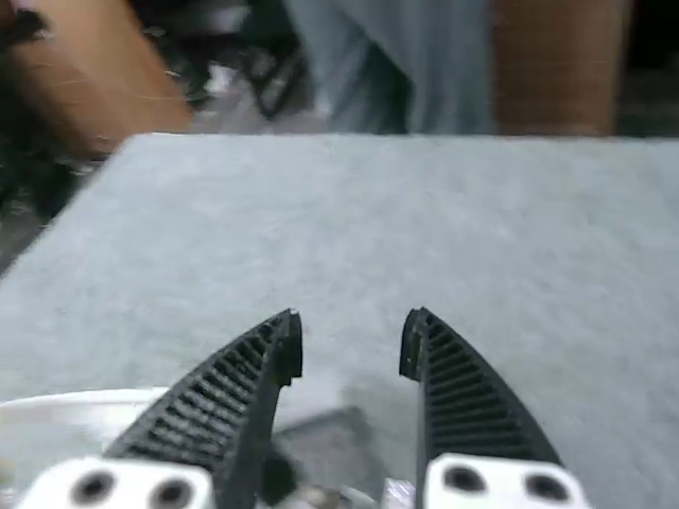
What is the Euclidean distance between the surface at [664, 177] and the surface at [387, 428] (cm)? Best guess: 27.2 centimeters.
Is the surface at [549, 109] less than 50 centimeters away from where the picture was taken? No
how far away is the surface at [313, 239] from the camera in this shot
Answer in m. The camera is 0.441 meters from the surface at [313, 239].
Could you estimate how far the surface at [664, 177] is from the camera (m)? Roughly 0.356 meters.
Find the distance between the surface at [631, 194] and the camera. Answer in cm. Approximately 35.7 centimeters.
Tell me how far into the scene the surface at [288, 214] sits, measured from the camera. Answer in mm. I'd say 473 millimeters.
